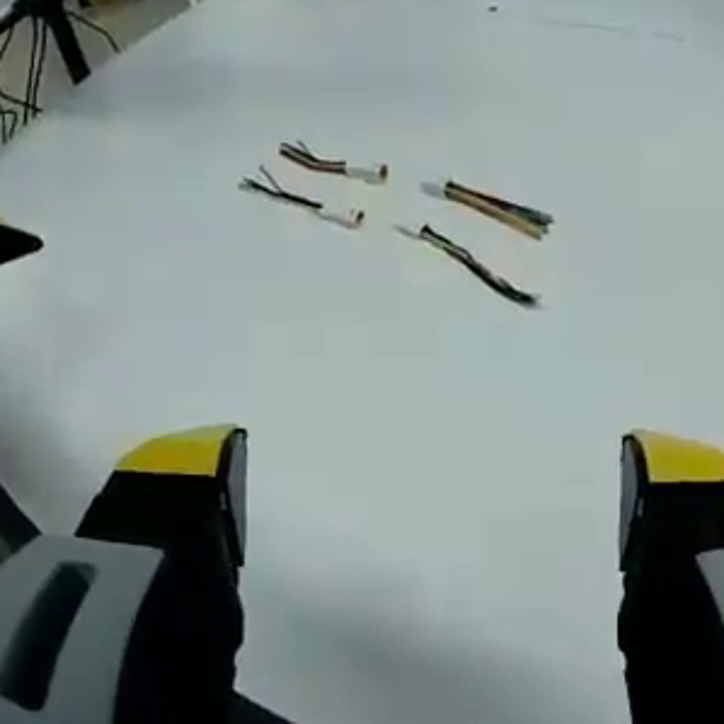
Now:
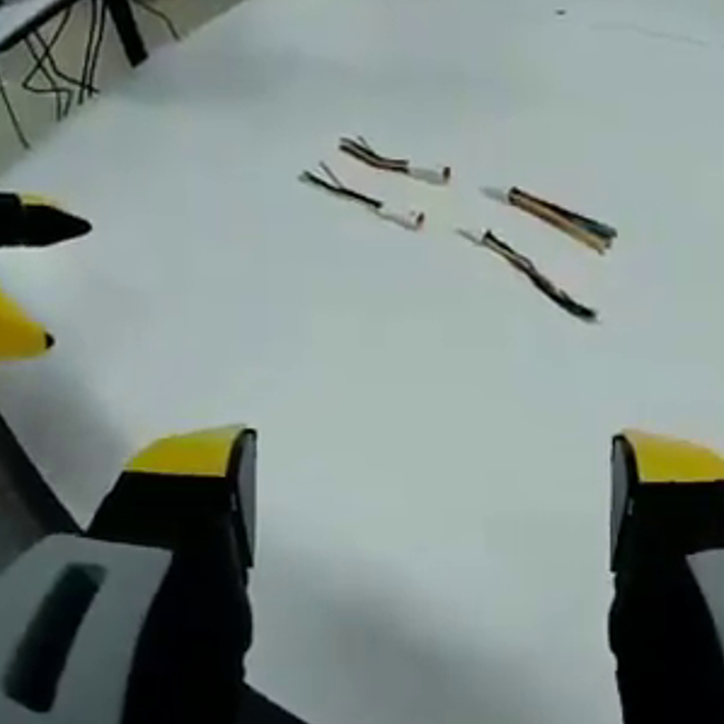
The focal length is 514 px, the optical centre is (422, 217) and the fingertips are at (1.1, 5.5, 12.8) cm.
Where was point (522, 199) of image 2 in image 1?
[458, 192]
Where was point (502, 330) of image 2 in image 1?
[445, 322]
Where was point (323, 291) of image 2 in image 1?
[269, 295]
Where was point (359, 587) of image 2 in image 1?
[339, 591]
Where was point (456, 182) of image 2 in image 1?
[393, 180]
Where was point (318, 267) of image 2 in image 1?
[263, 271]
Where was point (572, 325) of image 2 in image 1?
[514, 313]
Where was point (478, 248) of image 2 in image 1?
[416, 242]
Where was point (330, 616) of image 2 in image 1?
[315, 621]
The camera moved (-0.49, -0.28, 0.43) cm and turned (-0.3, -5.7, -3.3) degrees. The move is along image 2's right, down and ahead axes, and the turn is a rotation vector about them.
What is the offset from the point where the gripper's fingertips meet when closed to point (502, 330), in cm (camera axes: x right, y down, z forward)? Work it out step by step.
Match in image 1: (445, 322)
Lens distortion: too large to triangulate
Estimated depth ≈ 23.6 cm
Right of the camera ≈ 3.8 cm
Down from the camera ≈ 5.4 cm
From the fingertips = (right, down, depth) − fingertips = (3.8, 5.4, 23.6) − (1.1, 5.5, 12.8) = (2.7, -0.1, 10.8) cm
Would closing now pinch that exact spot? no
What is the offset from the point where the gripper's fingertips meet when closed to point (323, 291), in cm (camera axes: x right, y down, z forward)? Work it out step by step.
Match in image 1: (269, 295)
Lens distortion: small
With the camera's turn undone = (269, 295) rotated by (0.3, 5.7, 3.3) degrees = (319, 283)
Disparity in y = 283 − 291 = -8 px, too small to triangulate
Estimated depth ≈ 26.9 cm
Right of the camera ≈ -5.3 cm
Down from the camera ≈ 4.0 cm
From the fingertips = (right, down, depth) − fingertips = (-5.3, 4.0, 26.9) − (1.1, 5.5, 12.8) = (-6.4, -1.5, 14.1) cm
Would closing now pinch that exact spot? no
